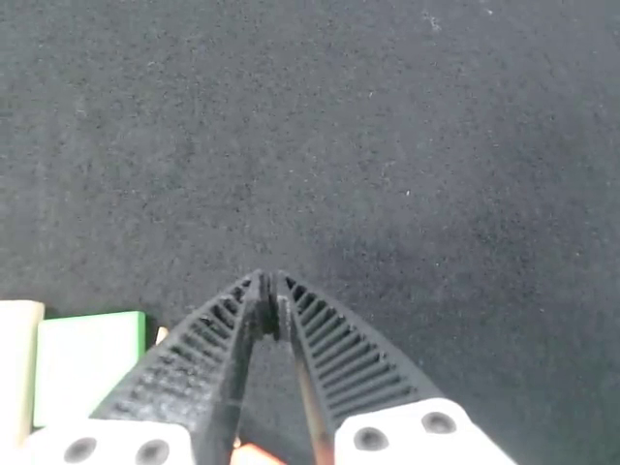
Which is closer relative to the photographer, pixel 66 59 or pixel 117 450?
pixel 117 450

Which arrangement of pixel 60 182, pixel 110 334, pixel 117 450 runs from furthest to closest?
1. pixel 60 182
2. pixel 110 334
3. pixel 117 450

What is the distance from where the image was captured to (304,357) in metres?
0.099

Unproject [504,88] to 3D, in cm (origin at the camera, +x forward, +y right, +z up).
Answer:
(19.8, 8.9, 6.1)

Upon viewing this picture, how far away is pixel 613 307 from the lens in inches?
6.71

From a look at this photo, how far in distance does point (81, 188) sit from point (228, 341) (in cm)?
11.6

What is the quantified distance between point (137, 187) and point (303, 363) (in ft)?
0.381

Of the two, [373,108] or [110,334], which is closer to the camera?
[110,334]

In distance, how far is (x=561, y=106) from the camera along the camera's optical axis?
19.5 cm

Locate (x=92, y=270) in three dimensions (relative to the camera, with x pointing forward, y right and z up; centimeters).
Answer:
(17.2, -8.3, -1.8)

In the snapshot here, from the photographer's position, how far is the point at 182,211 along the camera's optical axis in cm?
17.9

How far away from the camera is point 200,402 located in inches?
3.31

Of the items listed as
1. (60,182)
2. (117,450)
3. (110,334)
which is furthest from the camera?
(60,182)

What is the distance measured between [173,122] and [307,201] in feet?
0.222

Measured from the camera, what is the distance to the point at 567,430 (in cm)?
15.8

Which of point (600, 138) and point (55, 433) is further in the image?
point (600, 138)

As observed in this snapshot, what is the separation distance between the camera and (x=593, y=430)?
0.158 metres

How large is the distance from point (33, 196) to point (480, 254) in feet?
0.597

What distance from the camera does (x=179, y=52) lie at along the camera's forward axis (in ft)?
0.657

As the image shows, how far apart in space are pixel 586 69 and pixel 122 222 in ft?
0.706

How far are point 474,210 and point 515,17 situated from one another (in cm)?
10.1

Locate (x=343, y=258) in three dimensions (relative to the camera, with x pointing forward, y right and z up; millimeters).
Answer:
(175, 16, -13)

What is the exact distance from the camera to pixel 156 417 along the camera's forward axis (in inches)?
3.17
